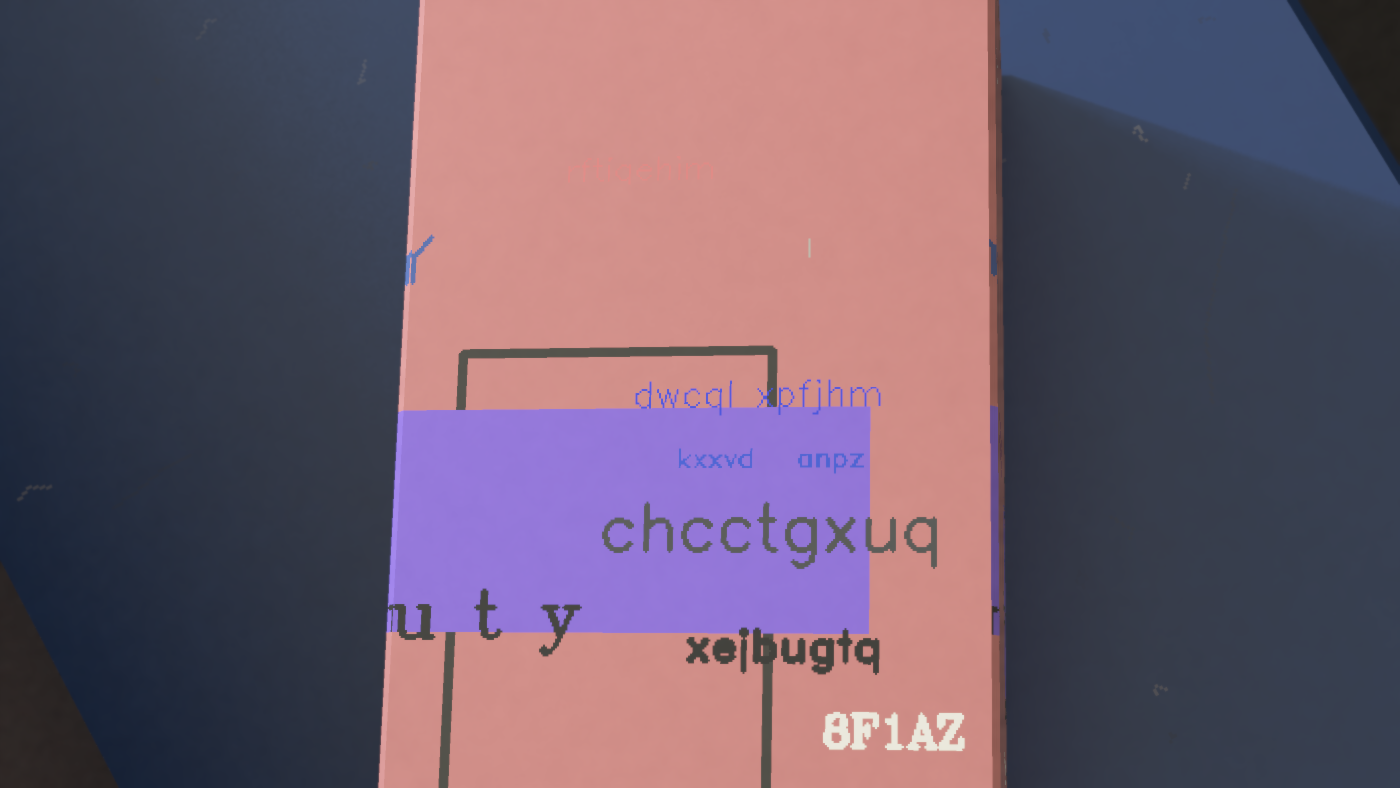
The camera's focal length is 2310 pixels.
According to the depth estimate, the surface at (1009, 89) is 0.332 m from the camera.
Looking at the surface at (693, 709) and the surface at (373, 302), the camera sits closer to the surface at (693, 709).
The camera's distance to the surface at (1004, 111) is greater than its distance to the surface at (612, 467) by 0.084 m.
